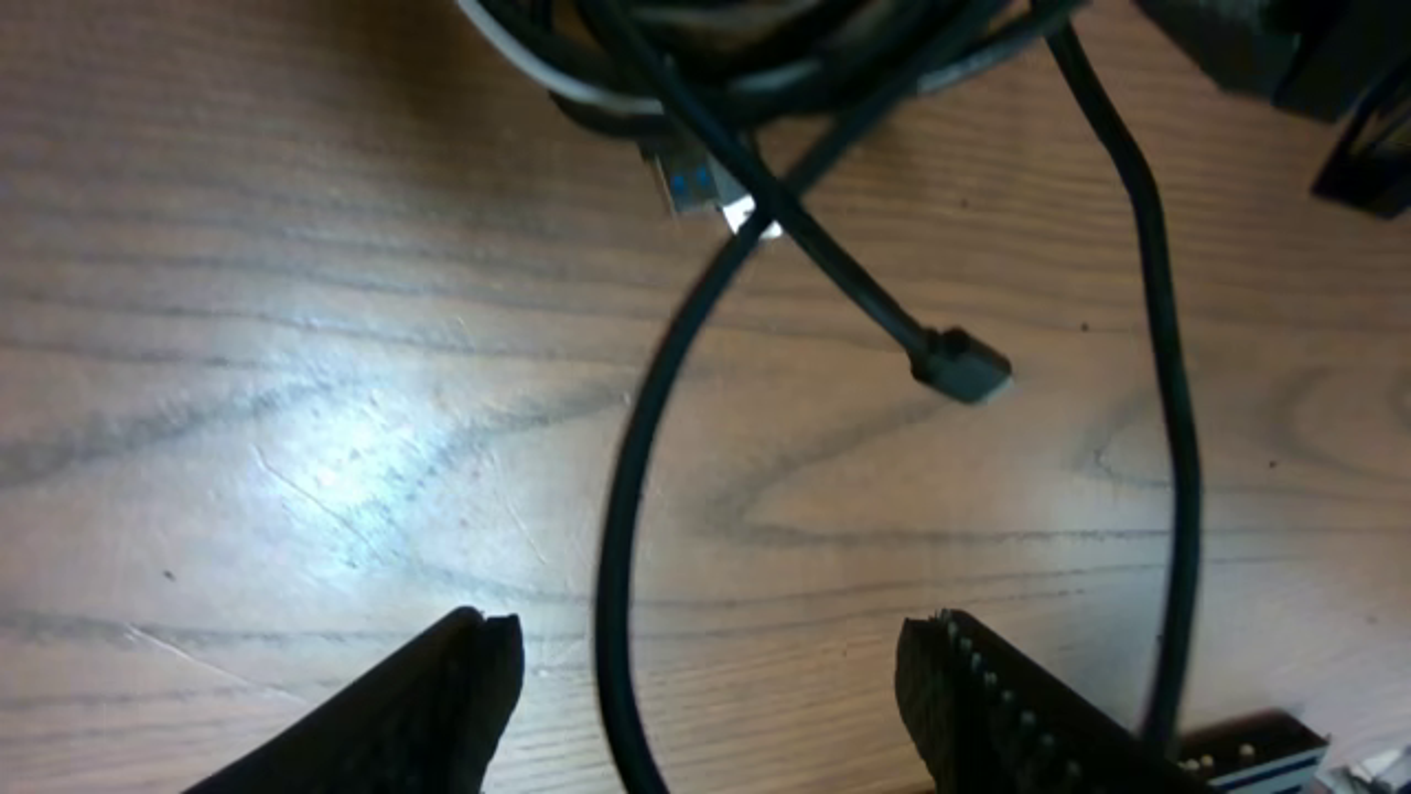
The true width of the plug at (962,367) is 19 millimetres.
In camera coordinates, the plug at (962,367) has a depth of 219 millimetres.
